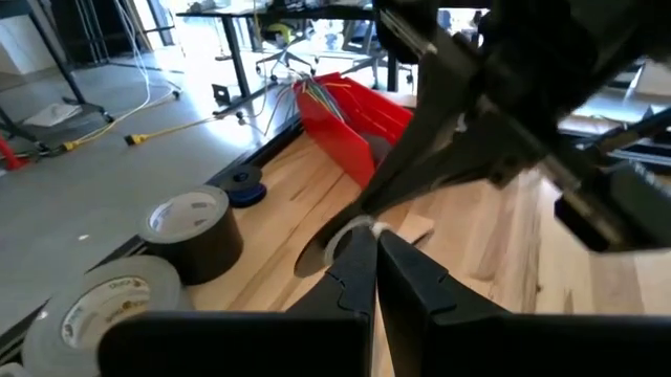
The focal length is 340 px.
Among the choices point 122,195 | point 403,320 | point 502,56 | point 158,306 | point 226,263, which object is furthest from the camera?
point 122,195

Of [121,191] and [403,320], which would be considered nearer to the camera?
[403,320]

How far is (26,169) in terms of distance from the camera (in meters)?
2.28

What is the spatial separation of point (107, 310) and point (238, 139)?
2.16 metres

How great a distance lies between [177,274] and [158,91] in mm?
3480

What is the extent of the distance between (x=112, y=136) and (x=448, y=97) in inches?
119.79

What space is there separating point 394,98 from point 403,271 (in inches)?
31.87

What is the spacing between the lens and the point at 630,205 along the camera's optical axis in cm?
13.4

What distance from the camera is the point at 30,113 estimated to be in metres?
2.72

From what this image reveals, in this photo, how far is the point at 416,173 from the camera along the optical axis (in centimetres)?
17.0

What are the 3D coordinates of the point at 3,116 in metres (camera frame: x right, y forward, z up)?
(-2.462, 2.471, 0.550)

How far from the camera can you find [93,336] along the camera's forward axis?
1.154 feet

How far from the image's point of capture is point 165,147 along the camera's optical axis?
2.40m

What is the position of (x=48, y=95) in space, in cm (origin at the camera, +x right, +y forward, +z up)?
(-263.6, 305.0, 87.1)

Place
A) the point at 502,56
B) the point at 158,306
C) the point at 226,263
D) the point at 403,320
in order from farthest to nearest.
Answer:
1. the point at 226,263
2. the point at 158,306
3. the point at 502,56
4. the point at 403,320

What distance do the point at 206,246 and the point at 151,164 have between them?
212.4 centimetres

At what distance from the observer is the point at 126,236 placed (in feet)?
5.47

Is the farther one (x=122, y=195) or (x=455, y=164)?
(x=122, y=195)

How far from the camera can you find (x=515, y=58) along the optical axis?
0.511 ft

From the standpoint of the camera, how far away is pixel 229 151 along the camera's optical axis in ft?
7.53

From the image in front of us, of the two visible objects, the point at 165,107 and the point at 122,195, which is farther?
the point at 165,107

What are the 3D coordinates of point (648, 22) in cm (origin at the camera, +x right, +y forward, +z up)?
(10.9, 11.8, 5.9)

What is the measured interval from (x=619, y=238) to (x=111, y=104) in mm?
3769
